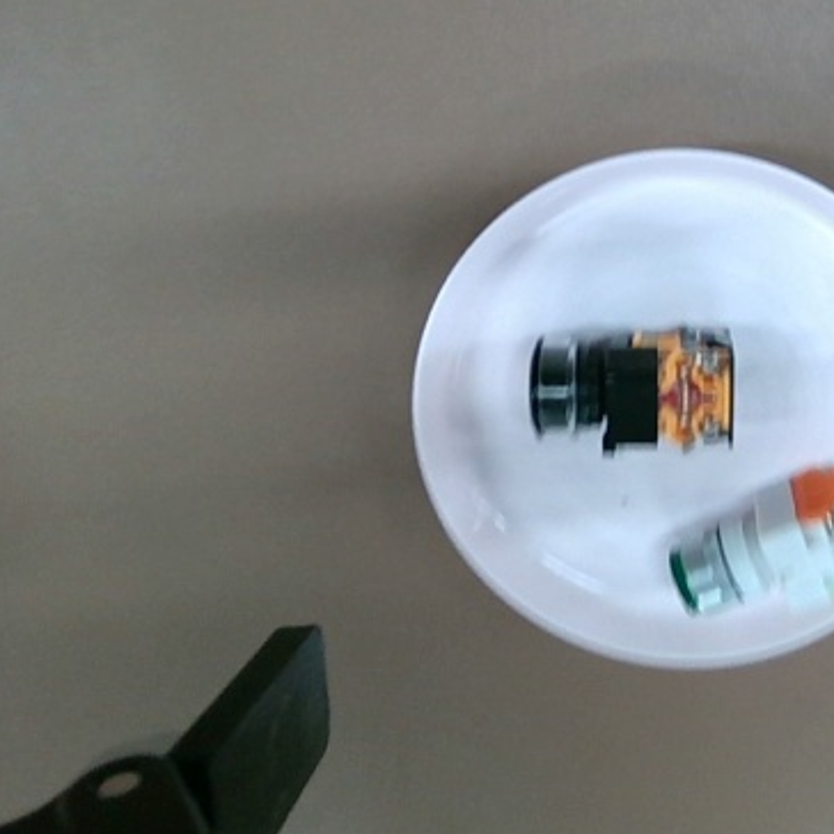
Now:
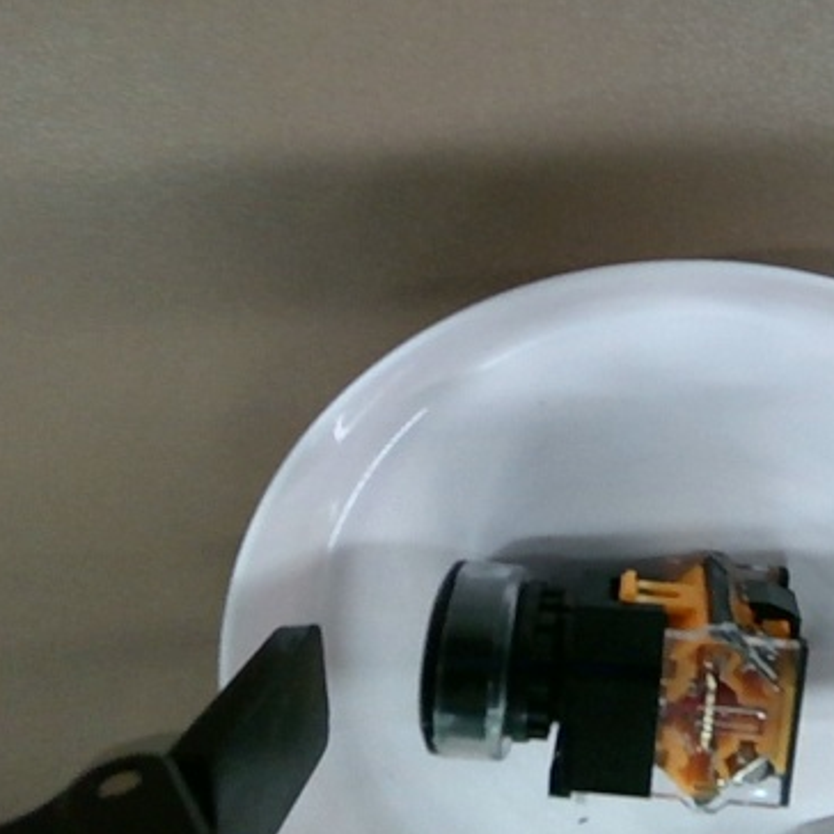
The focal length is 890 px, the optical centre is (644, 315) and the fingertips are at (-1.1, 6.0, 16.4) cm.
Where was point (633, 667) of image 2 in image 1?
[642, 375]
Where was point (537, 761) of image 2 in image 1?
[596, 436]
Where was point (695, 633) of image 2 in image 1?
[674, 354]
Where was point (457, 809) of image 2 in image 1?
[554, 479]
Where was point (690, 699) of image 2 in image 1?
[675, 392]
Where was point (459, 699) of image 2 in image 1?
[551, 407]
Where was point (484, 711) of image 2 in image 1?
[565, 412]
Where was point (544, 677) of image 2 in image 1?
[595, 386]
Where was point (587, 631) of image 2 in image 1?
[616, 360]
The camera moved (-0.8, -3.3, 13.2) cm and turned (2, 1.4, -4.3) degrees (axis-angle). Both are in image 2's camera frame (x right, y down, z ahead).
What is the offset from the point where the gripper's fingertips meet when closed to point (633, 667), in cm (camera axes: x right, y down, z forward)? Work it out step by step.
In image 1: (642, 375)
Lens distortion: small
With the camera's turn undone = (642, 375) rotated by (-2, -1.4, 4.3) degrees = (615, 405)
Shift in y = 405 - 667 = -262 px
Pixels from centre = 405 - 315 = 90 px
Depth = (focal length · move down - pixels from centre · move ahead) / shift = (890 · (-3.3) - 90 · 13.2) / (-262) = (-2937 - 1188) / (-262) = -4125 / (-262) = 15.7 cm
Right of the camera = (x - centre x) · depth / focal length = (633 - 644) · 15.7 / 890 = -0.2 cm
Down from the camera = (y - centre y) · depth / focal length = (667 - 315) · 15.7 / 890 = 6.2 cm
Offset = (right, down, depth) - fingertips = (-0.2, 6.2, 15.7) - (-1.1, 6.0, 16.4) = (0.9, 0.2, -0.7) cm
If I closed now, would that point be between the fingertips? yes
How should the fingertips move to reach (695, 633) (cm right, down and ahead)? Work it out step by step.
In image 1: (674, 354)
Lens distortion: small
With the camera's turn undone = (674, 354) rotated by (-2, -1.4, 4.3) degrees = (648, 386)
Shift in y = 386 - 633 = -247 px
Pixels from centre = 386 - 315 = 71 px
Depth = (focal length · move down - pixels from centre · move ahead) / shift = (890 · (-3.3) - 71 · 13.2) / (-247) = (-2937 - 937.2) / (-247) = -3874.2 / (-247) = 15.7 cm
Right of the camera = (x - centre x) · depth / focal length = (695 - 644) · 15.7 / 890 = 0.9 cm
Down from the camera = (y - centre y) · depth / focal length = (633 - 315) · 15.7 / 890 = 5.6 cm
Offset = (right, down, depth) - fingertips = (0.9, 5.6, 15.7) - (-1.1, 6.0, 16.4) = (2.0, -0.4, -0.7) cm
If I closed now, would that point be between the fingertips? yes
